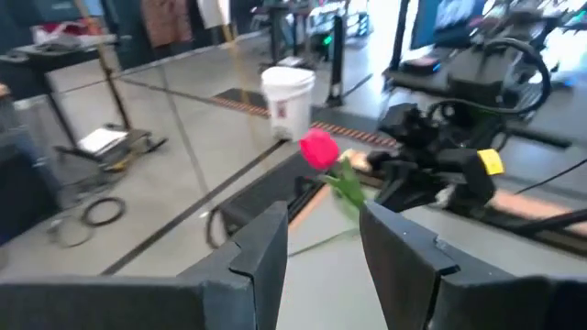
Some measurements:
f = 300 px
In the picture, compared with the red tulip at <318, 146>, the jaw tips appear lower.
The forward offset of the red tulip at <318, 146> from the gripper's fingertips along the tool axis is 22.8 centimeters.
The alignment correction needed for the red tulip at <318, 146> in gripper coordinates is 1.5 centimeters to the right and 3.6 centimeters down.
